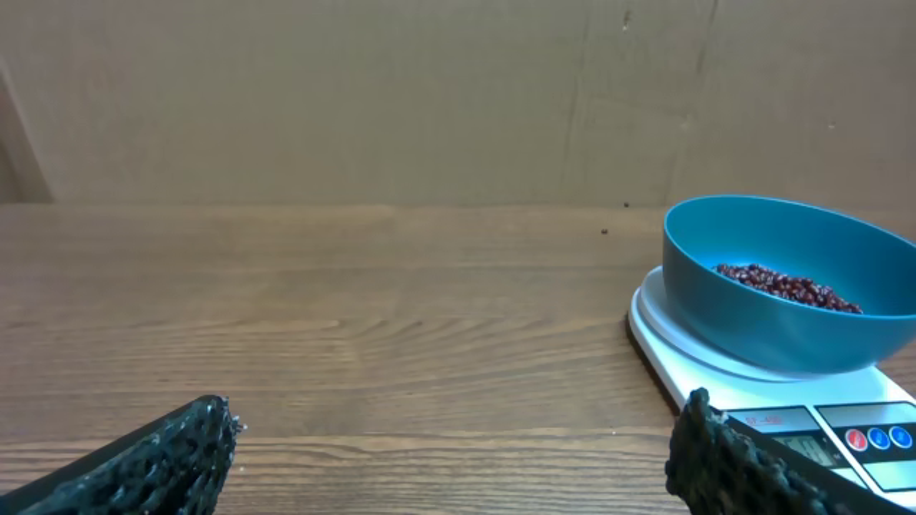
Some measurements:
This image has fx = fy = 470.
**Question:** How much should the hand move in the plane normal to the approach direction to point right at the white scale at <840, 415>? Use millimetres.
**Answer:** right 242, then down 146

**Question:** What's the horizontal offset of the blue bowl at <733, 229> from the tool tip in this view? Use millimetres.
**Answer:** right 235

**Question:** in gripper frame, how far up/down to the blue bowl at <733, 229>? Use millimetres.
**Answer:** down 80

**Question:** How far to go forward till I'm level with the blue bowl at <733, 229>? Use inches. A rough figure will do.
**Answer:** 12

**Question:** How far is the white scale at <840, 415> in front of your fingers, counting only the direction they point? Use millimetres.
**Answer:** 148

